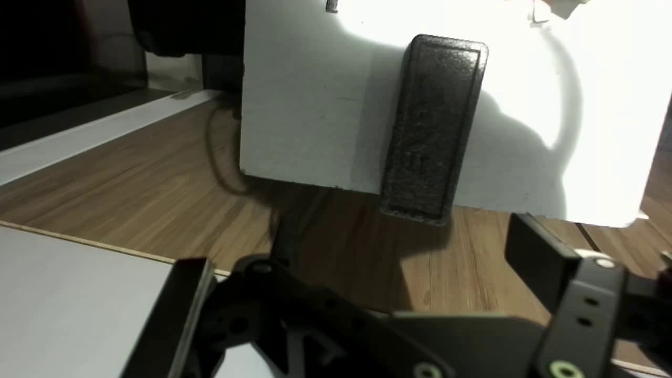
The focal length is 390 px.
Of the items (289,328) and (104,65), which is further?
(104,65)

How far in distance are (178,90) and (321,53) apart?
1237 millimetres

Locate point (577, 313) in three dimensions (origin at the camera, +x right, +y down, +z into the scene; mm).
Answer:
(55, 28, 88)

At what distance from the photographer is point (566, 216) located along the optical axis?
28.3 cm

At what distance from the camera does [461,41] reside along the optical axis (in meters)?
0.268

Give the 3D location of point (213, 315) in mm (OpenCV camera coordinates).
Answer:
(-34, 35, 109)

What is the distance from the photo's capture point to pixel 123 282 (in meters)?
0.440

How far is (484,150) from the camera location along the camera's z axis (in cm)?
28.7

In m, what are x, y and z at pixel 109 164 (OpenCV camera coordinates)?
(-0.418, -0.046, 0.712)

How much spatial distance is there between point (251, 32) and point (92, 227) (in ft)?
1.256

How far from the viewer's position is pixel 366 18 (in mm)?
284

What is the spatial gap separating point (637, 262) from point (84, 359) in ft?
2.366

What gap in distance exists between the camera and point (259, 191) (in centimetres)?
66.8

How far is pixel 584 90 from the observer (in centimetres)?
26.0

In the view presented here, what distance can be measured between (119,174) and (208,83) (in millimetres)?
784

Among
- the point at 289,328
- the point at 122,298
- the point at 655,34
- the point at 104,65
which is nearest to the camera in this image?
the point at 289,328

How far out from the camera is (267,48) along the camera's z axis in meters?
0.309

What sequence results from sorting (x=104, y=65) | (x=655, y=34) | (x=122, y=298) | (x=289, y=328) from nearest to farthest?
(x=289, y=328)
(x=655, y=34)
(x=122, y=298)
(x=104, y=65)

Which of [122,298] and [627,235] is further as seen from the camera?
[627,235]

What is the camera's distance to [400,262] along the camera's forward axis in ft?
1.698

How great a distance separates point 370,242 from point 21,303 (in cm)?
40.8

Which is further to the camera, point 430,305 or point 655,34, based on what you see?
point 430,305

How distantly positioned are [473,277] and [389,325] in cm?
45.9
